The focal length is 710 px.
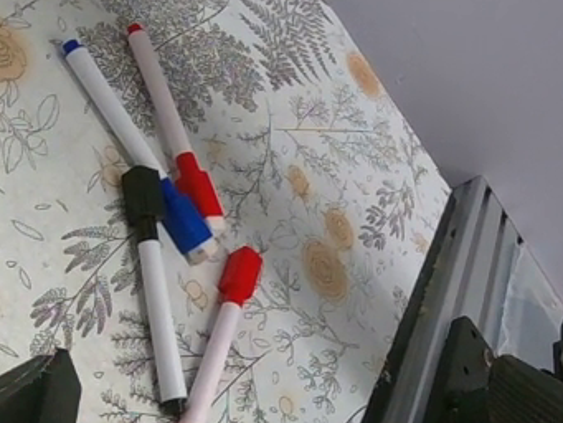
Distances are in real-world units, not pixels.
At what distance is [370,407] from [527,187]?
36.8 cm

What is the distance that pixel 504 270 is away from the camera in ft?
2.019

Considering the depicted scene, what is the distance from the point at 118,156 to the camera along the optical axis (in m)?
0.316

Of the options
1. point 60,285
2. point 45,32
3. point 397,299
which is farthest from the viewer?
point 397,299

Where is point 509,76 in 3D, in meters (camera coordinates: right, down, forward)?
(0.199, -0.117, 0.631)

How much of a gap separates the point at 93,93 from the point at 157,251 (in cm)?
7.7

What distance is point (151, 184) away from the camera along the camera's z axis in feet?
0.995

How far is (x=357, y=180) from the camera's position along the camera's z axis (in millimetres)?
480

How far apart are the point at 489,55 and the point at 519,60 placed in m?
0.025

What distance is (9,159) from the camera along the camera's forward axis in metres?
0.270

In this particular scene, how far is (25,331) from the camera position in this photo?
242 mm

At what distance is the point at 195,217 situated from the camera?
0.317 metres

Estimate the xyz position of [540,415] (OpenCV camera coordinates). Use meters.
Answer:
(0.042, 0.033, 0.113)

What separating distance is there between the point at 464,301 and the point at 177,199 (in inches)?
11.30

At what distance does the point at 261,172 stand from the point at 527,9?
0.332 m

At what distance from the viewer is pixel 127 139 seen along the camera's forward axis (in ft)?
1.031

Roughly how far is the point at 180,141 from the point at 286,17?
0.203 meters

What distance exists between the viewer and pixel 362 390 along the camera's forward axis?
14.85 inches

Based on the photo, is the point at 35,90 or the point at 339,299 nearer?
the point at 35,90

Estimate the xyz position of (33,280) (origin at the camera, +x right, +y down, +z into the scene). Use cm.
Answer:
(-8.9, 2.5, 25.3)

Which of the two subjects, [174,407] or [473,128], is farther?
[473,128]

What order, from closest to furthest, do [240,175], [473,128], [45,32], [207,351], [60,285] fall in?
[60,285]
[207,351]
[45,32]
[240,175]
[473,128]

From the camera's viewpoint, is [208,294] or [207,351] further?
[208,294]
